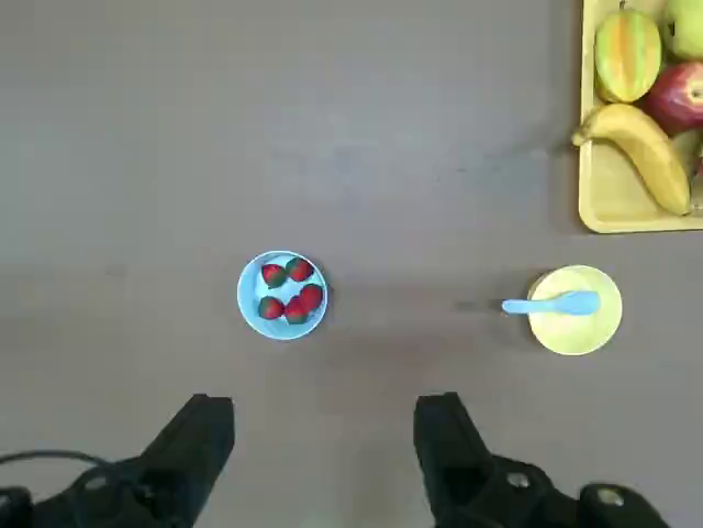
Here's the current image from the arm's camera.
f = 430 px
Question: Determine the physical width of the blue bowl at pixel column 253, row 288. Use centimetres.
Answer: 12.0

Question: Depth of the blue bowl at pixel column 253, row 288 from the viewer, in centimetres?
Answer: 58.2

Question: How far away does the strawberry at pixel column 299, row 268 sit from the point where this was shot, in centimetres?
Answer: 56.5

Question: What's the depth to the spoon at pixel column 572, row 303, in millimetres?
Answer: 555

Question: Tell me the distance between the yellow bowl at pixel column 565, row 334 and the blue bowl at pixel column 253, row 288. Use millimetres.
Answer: 427

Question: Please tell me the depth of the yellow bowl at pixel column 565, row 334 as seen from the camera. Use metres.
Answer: 0.570

